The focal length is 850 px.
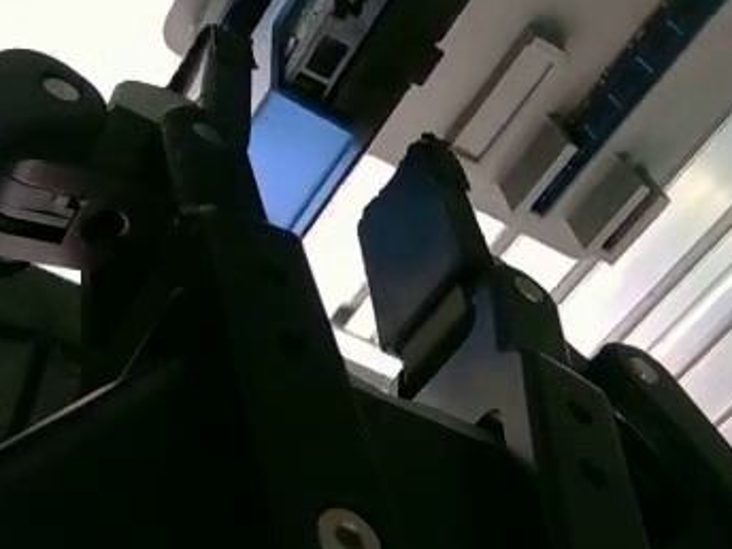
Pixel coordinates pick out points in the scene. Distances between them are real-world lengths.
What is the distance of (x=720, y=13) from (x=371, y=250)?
0.759 feet

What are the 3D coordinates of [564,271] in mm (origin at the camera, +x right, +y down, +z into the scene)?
(88, -2, 395)

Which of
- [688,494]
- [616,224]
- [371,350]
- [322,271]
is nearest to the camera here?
[688,494]

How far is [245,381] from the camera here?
0.241 ft

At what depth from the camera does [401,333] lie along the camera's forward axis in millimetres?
134

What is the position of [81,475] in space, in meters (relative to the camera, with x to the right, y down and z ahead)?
(-0.023, 0.016, 0.068)

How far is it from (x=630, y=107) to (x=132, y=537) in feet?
0.925

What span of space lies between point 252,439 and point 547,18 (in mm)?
279

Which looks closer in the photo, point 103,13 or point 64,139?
point 64,139

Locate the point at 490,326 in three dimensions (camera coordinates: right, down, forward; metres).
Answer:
(0.016, 0.007, 0.116)

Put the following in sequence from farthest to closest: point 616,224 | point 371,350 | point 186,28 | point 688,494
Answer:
1. point 371,350
2. point 616,224
3. point 186,28
4. point 688,494

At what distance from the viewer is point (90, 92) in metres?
0.104

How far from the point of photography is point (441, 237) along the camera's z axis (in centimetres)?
13.5

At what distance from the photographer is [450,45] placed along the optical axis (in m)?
0.316

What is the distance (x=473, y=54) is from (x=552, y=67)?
0.095 ft

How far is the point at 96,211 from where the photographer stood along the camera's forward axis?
0.338 ft

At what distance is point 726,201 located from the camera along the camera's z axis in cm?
38.1

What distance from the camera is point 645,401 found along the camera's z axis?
0.117 metres

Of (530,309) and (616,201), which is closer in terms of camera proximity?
(530,309)

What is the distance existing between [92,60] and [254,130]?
0.180 meters

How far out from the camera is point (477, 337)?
11.8 centimetres

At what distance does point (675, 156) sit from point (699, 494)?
10.83 inches
